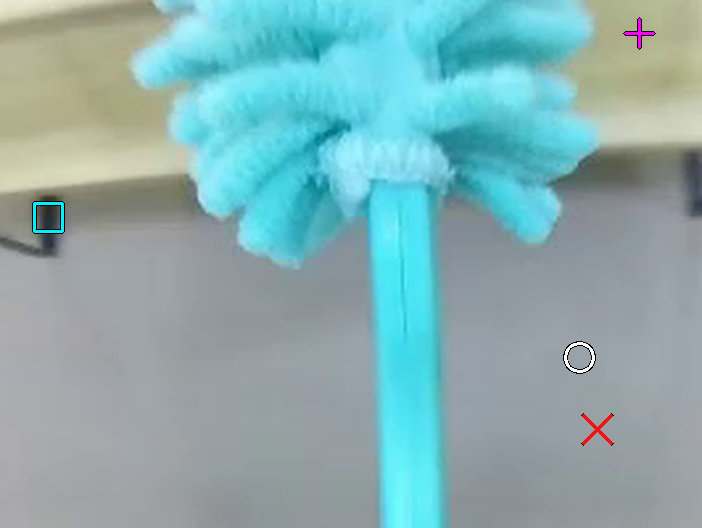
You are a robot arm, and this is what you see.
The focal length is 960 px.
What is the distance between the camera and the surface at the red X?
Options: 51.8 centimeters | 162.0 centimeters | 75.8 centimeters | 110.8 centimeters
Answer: 51.8 centimeters
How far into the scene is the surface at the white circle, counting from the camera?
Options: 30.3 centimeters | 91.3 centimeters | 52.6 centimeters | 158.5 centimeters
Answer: 52.6 centimeters
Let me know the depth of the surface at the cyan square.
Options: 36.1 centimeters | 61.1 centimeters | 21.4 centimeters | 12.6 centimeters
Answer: 61.1 centimeters
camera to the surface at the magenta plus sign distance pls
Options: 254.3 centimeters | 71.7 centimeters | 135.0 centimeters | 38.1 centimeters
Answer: 38.1 centimeters
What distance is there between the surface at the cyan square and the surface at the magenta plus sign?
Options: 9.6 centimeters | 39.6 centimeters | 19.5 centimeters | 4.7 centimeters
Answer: 39.6 centimeters
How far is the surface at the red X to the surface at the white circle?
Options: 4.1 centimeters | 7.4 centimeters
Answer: 4.1 centimeters
